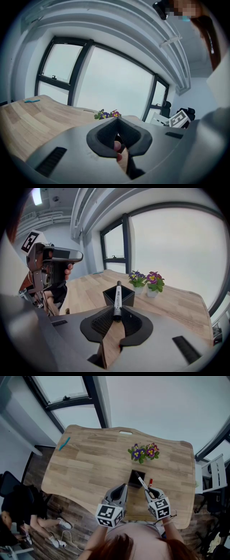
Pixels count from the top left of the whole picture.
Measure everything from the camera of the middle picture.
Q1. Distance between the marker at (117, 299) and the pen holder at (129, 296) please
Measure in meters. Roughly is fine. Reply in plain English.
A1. A straight line from the marker at (117, 299) to the pen holder at (129, 296) would be 0.06 meters long.

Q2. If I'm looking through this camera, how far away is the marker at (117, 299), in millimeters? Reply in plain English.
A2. In camera coordinates, the marker at (117, 299) has a depth of 118 millimeters.

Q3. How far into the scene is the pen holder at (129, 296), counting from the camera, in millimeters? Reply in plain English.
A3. From the lens, the pen holder at (129, 296) is about 168 millimeters away.

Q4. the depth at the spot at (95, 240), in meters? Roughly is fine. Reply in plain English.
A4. Measured from the camera, the spot at (95, 240) is 1.25 meters away.

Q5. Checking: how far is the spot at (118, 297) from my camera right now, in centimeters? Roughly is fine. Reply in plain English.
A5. In camera coordinates, the spot at (118, 297) has a depth of 12 centimeters.

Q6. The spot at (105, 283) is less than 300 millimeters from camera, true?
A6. no

